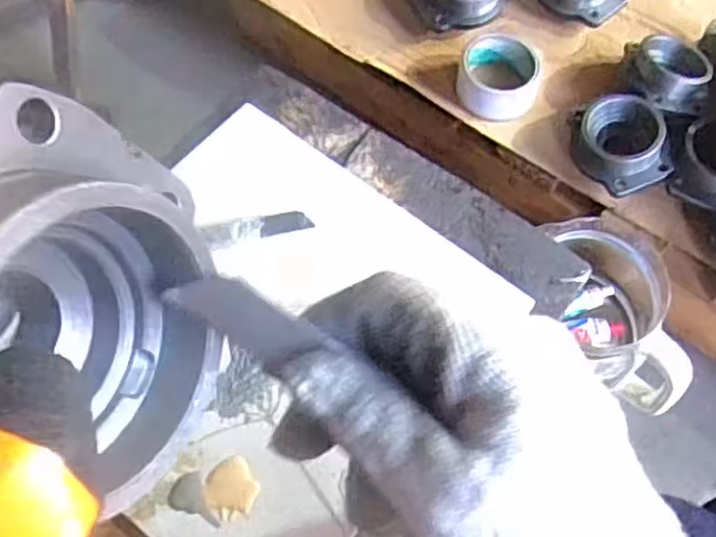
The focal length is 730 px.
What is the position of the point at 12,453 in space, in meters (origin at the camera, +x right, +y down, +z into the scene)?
(-0.067, 0.036, 0.149)

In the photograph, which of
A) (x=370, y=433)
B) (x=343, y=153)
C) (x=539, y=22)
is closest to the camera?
(x=370, y=433)

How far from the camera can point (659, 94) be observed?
2.672ft

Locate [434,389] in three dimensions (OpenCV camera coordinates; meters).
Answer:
(0.021, 0.033, 0.196)

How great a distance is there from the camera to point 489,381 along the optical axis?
188 mm

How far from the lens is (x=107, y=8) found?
1.112 meters

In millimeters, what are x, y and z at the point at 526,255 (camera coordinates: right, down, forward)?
(141, -11, 595)

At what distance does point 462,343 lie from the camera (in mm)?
193

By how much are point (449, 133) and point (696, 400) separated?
0.441 m

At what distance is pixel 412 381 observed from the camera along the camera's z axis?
7.91 inches

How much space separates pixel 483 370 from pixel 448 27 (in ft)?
2.535

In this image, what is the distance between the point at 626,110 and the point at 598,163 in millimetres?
66

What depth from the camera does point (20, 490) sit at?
148 millimetres

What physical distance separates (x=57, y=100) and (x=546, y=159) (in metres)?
0.711

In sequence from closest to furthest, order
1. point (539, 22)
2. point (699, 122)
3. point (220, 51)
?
point (699, 122)
point (539, 22)
point (220, 51)

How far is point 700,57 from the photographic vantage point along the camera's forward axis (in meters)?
0.852

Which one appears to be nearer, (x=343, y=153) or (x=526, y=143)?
(x=343, y=153)

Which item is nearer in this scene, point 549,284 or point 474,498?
point 474,498

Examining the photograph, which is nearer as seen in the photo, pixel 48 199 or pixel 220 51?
pixel 48 199

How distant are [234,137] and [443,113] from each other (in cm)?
34.4

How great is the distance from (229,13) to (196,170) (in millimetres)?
595

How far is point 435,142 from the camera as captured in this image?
93.0 cm

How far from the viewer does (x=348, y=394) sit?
20.3 cm
